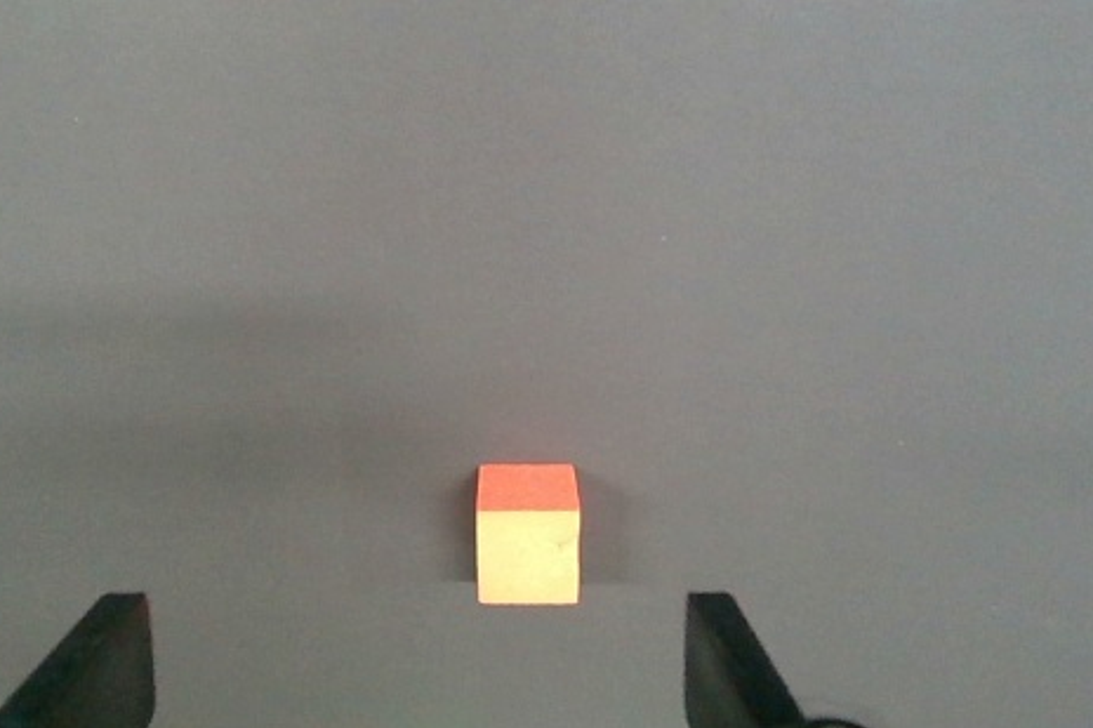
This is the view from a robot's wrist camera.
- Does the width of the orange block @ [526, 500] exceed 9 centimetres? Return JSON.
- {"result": false}
